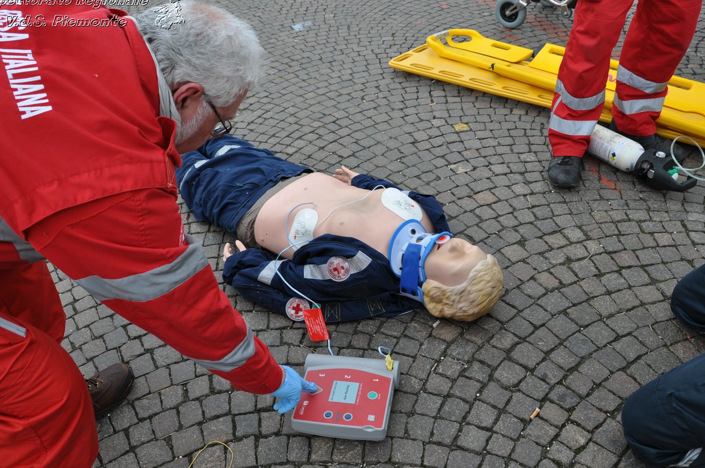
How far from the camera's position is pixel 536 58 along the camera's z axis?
506 cm

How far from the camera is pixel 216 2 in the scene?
776cm

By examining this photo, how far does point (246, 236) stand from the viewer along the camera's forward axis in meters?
3.69

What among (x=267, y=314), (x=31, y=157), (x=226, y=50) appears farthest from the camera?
(x=267, y=314)

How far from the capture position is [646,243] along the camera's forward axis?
3.52 meters

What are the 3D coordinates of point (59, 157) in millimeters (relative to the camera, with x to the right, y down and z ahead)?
(-857, -225, 1551)

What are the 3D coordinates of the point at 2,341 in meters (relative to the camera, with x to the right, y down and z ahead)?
(-1.31, 0.40, 1.99)

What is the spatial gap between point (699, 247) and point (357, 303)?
235 cm

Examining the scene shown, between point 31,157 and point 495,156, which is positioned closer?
point 31,157

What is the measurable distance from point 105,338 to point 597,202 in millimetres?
3557

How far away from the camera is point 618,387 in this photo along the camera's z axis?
108 inches

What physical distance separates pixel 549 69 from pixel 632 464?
12.1 ft

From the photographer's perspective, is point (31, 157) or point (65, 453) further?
point (65, 453)

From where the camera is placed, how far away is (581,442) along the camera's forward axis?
2.53m

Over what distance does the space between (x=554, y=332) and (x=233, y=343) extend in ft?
6.43

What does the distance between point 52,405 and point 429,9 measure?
6432 mm

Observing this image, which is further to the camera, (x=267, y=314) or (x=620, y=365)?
(x=267, y=314)

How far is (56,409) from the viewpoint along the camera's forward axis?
2068 millimetres

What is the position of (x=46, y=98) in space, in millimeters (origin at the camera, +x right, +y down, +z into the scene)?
(-912, -403, 1585)

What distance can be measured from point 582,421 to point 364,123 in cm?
325

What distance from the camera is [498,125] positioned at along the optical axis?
187 inches

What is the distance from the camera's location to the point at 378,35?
6.44m

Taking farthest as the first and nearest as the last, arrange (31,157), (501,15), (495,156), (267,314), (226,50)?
(501,15), (495,156), (267,314), (226,50), (31,157)
